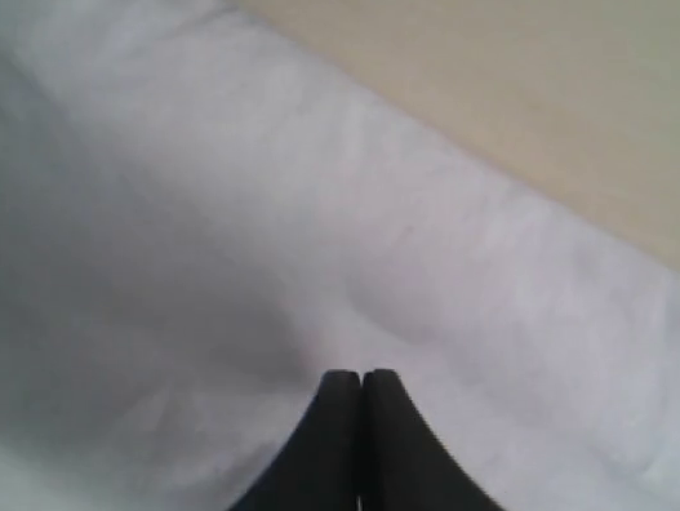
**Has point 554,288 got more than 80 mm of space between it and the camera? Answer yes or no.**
yes

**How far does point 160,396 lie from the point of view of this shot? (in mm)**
Maybe 148 mm.

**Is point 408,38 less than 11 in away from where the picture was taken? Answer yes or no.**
yes

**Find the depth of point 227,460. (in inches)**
Point 227,460 sits about 6 in away.

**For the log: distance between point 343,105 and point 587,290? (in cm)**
approx 7 cm

